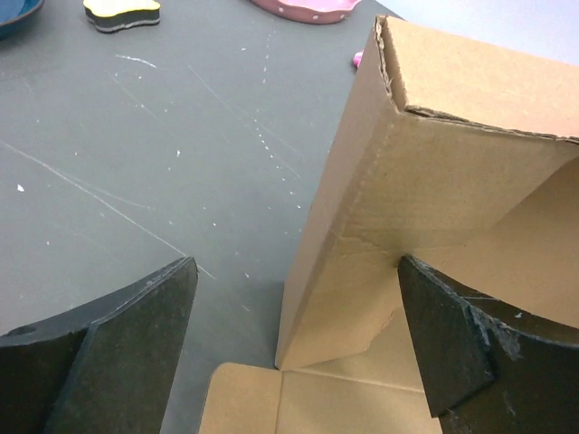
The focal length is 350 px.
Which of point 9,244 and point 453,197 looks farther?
point 9,244

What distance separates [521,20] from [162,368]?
2.099 feet

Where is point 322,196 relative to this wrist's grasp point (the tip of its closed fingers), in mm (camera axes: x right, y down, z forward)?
(11, -28, 5)

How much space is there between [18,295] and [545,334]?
0.25 m

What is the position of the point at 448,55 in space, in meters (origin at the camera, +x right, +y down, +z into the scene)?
(0.046, -0.049, 0.105)

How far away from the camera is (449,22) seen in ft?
1.89

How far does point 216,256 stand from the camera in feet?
0.83

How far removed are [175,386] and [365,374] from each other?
0.12 m

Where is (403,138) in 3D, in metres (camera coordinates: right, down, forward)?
(0.027, -0.020, 0.089)

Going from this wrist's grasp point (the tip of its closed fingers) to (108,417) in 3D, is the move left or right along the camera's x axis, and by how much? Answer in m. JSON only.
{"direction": "left", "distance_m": 0.045}

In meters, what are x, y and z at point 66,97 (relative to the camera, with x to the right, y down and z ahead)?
(-0.198, -0.105, 0.304)

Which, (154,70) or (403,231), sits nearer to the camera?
(403,231)

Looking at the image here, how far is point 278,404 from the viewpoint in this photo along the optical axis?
0.662ft

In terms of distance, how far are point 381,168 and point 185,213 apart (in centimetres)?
20.0

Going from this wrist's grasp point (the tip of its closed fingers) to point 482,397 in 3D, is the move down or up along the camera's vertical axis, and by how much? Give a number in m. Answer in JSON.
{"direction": "down", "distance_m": 0.023}

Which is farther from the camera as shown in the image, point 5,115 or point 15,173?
point 5,115

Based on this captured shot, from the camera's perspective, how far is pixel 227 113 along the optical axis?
341 millimetres

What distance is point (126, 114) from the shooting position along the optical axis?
1.013 feet

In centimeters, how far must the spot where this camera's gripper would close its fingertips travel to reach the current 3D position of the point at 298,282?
3.1

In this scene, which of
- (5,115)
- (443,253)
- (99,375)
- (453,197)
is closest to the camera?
(99,375)

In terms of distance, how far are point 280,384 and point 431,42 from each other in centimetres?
19.0

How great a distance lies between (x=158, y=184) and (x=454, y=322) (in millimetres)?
239

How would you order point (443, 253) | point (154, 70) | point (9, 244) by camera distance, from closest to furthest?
point (443, 253) → point (9, 244) → point (154, 70)

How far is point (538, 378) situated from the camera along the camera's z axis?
6.2 centimetres

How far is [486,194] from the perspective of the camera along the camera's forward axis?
0.363ft

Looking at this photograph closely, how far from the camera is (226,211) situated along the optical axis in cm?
27.6

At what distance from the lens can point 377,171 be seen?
0.320 feet
